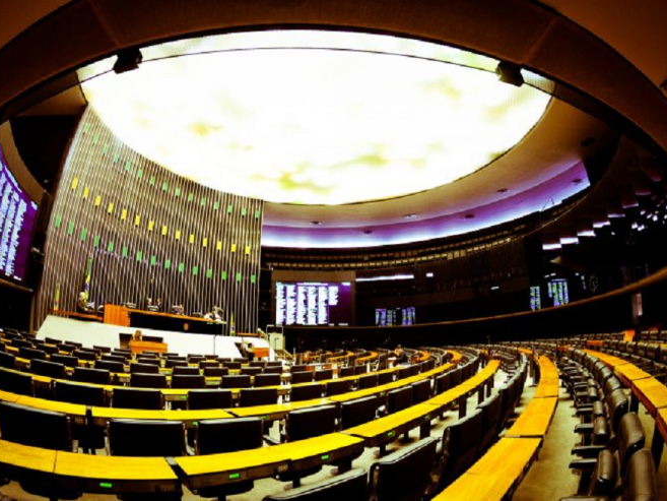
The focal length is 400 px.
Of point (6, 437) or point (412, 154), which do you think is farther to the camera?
point (412, 154)

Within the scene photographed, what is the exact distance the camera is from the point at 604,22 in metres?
3.66

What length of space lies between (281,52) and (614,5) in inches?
318

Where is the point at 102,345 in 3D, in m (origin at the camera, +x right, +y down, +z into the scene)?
(-5.79, 2.36, 9.79)

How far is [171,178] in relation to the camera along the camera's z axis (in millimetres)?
16041

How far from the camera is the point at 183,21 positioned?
12.7 ft

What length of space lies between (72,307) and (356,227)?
49.0ft

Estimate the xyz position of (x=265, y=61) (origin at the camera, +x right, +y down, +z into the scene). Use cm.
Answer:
(-178, -493, 1032)

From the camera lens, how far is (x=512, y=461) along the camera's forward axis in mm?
2181

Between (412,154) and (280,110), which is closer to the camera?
(280,110)

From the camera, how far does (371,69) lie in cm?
1060

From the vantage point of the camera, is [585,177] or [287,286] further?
[287,286]

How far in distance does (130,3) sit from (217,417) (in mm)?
3677

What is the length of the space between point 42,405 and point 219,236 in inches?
590

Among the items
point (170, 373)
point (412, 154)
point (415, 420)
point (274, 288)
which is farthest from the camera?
point (274, 288)

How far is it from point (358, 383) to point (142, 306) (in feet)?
37.9

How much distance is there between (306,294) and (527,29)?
18.3 m

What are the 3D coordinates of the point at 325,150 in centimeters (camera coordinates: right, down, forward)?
(-31, -367, 1464)

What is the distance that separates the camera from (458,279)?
20289mm

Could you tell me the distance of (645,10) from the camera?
3.48 metres

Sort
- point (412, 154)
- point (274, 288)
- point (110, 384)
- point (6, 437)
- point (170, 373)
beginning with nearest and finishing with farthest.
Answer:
1. point (6, 437)
2. point (110, 384)
3. point (170, 373)
4. point (412, 154)
5. point (274, 288)

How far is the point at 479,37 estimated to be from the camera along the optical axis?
13.5ft

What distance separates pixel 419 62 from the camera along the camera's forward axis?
10.3 meters
